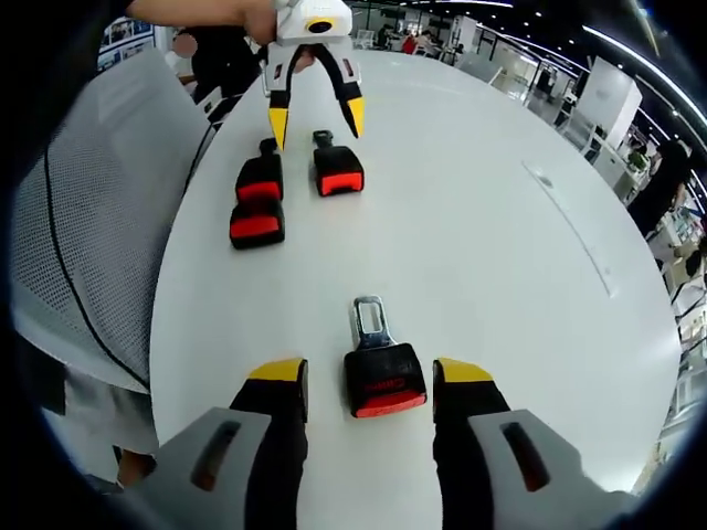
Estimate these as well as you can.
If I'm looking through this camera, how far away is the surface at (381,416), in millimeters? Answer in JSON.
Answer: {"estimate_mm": 140}
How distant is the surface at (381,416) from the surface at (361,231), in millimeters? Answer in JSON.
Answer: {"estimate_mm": 166}
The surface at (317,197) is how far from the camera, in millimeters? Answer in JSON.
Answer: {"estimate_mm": 251}
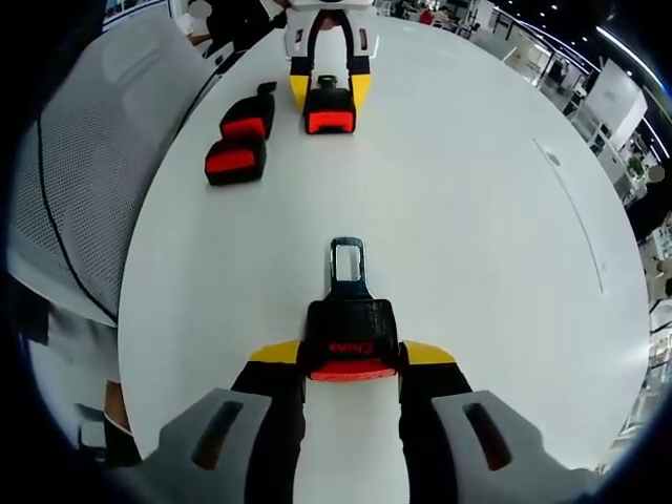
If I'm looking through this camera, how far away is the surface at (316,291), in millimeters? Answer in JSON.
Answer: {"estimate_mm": 142}
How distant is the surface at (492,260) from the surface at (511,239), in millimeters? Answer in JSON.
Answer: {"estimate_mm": 40}
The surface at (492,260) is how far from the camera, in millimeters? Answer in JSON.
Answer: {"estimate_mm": 157}
